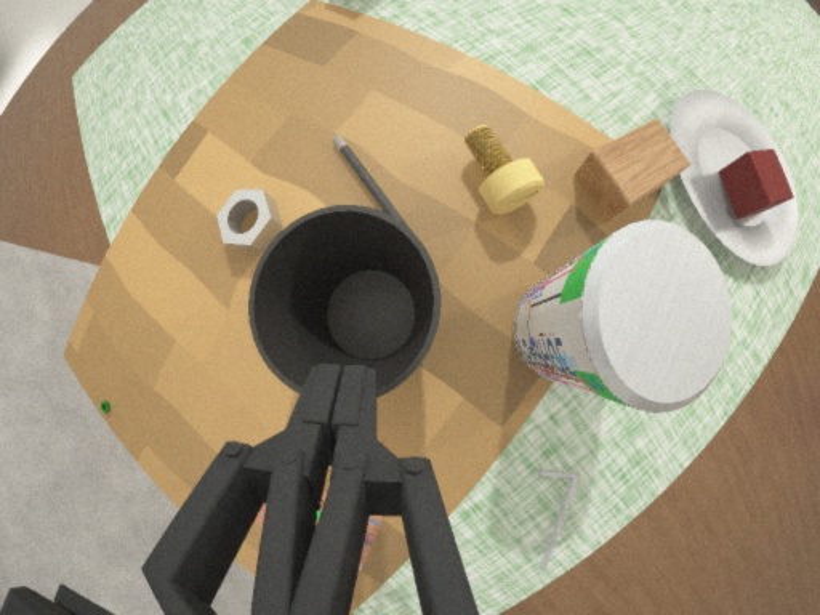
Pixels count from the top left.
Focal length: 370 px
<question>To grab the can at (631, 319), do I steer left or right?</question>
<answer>Right</answer>
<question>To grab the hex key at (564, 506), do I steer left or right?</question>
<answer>Right</answer>
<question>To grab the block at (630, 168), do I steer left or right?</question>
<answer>Right</answer>
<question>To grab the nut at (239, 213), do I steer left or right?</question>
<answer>Left</answer>
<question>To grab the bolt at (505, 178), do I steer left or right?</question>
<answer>Right</answer>
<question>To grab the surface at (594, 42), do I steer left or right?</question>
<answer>Right</answer>
